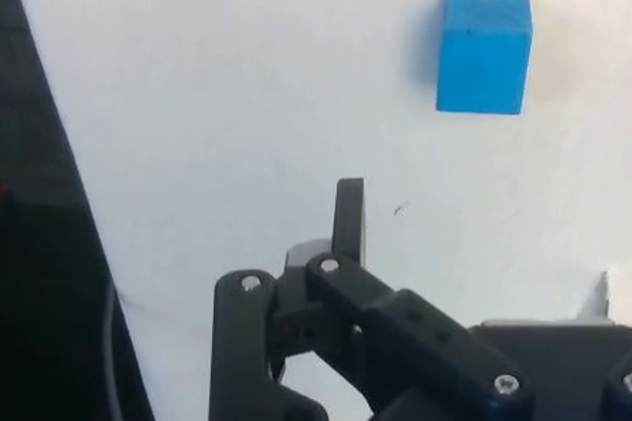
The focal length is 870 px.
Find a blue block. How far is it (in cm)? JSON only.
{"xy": [485, 47], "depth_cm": 47.3}
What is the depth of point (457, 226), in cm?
61.8
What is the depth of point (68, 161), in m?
1.47
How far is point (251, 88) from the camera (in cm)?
55.6
